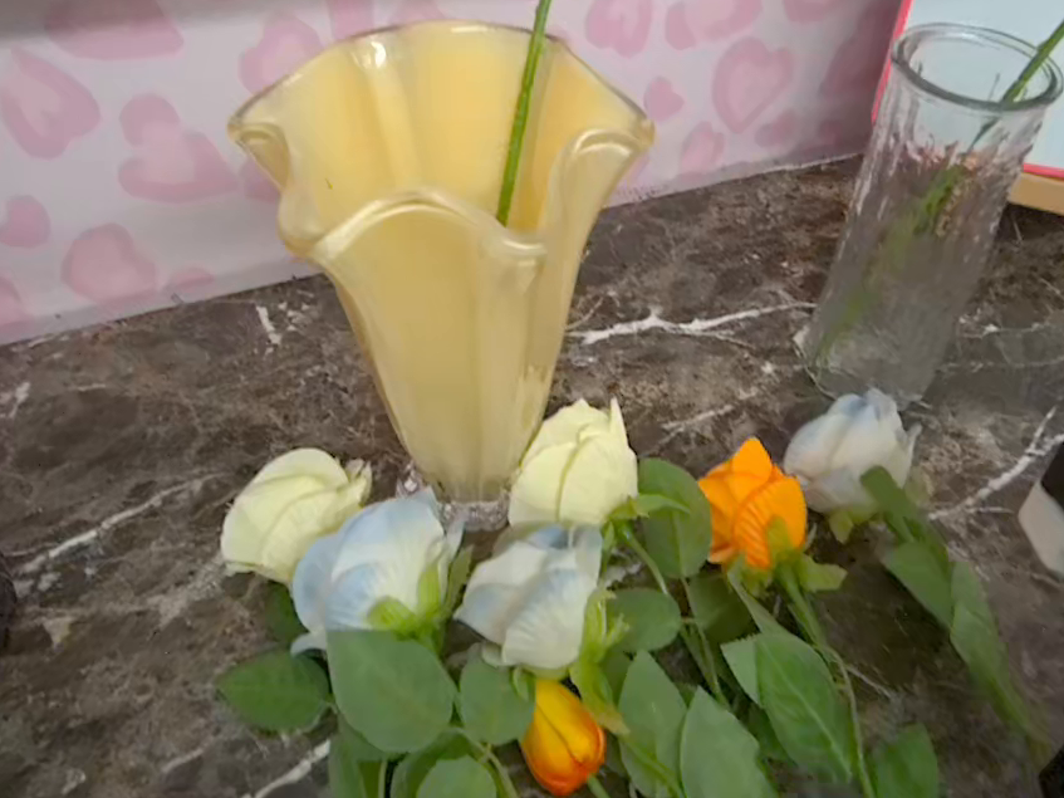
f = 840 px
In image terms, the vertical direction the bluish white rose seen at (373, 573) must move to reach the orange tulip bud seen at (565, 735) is down.
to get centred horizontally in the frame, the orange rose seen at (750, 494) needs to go left.
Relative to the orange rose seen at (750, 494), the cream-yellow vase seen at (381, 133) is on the left in the image.
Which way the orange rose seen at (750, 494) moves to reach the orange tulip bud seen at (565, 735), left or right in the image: left.
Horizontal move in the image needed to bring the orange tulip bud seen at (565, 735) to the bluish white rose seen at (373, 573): left.
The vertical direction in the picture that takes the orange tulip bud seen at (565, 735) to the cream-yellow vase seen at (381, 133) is up.
